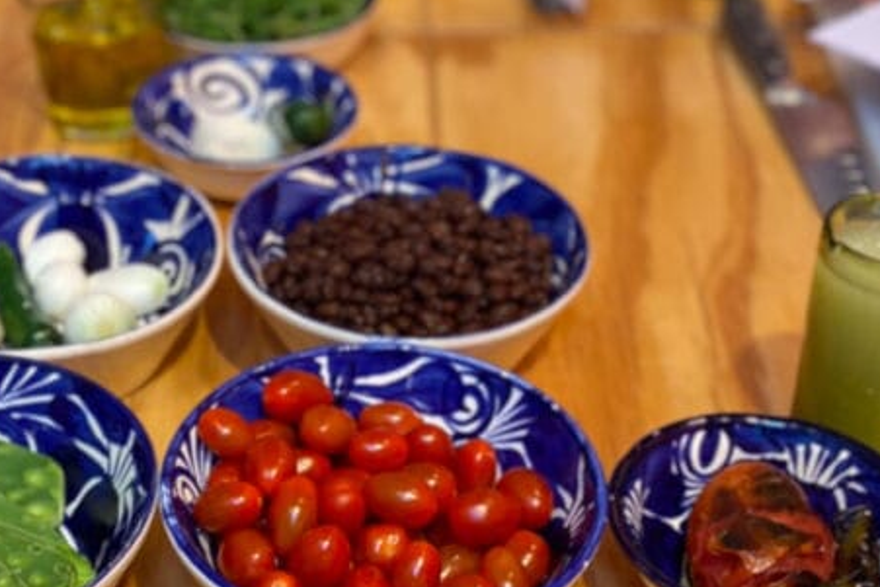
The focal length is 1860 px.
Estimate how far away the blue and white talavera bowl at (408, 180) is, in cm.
154.4
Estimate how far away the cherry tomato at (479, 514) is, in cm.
117.8
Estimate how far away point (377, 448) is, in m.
1.22
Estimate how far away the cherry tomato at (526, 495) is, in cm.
119.8
